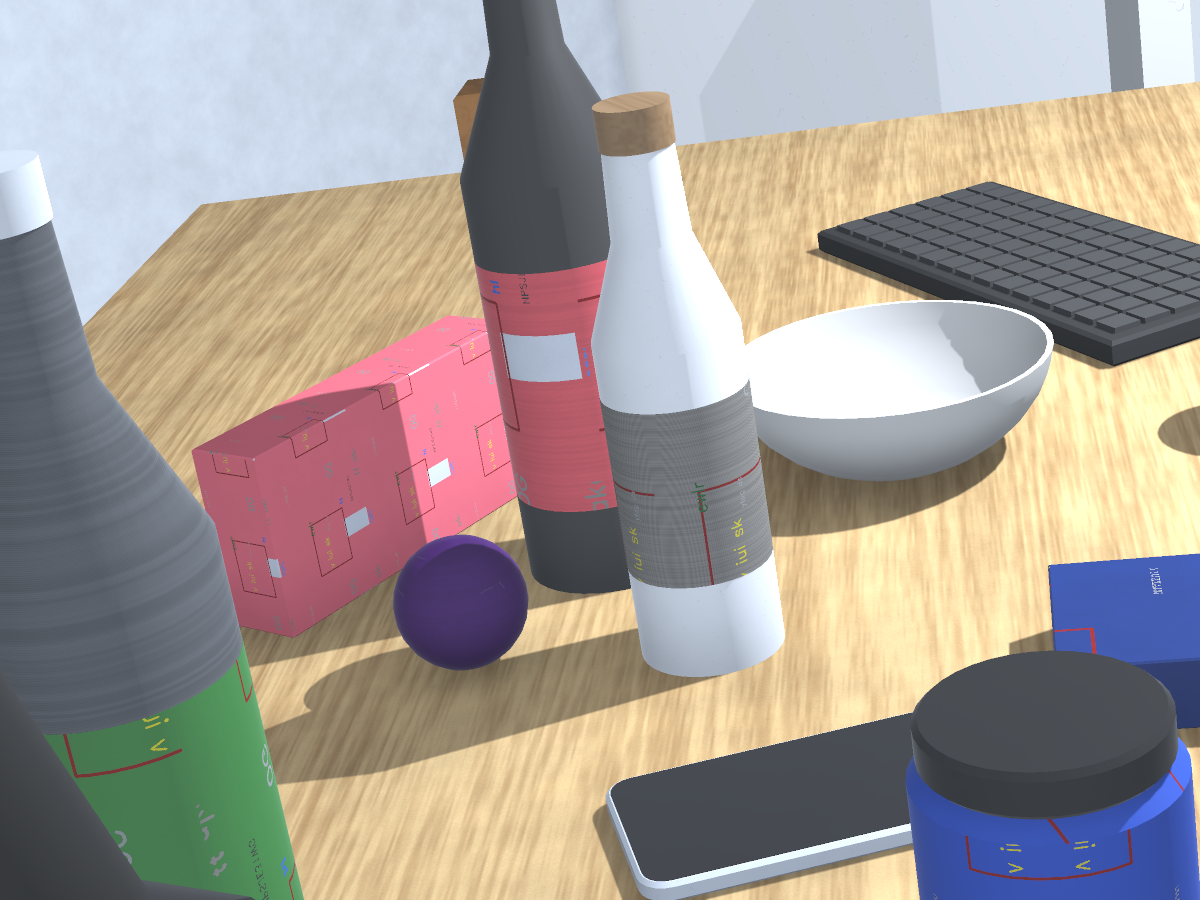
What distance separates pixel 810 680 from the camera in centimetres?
91.3

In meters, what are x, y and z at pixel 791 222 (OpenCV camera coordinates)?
(0.125, -0.149, 1.506)

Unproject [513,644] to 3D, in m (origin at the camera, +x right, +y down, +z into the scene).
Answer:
(-0.036, 0.081, 0.963)

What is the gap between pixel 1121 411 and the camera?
3.677 ft

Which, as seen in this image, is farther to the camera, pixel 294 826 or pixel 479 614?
pixel 479 614

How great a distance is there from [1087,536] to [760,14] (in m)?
3.081

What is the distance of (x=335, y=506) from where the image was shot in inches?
40.83

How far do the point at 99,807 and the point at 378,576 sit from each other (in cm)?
42.9

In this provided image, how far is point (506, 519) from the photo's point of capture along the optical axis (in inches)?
43.89

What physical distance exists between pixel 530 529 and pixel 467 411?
9.7 cm

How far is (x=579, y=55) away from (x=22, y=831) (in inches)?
147.92

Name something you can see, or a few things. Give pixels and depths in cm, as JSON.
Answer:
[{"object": "bowl", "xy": [896, 378], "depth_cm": 116.3}, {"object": "box", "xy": [357, 475], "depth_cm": 104.6}]

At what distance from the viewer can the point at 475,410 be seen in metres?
1.107

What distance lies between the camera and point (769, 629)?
3.067 feet

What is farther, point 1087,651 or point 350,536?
point 350,536

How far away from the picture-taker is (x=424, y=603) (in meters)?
0.940

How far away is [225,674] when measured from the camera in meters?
0.651

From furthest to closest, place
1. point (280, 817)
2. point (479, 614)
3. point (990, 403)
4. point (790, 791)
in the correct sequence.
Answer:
point (990, 403), point (479, 614), point (790, 791), point (280, 817)
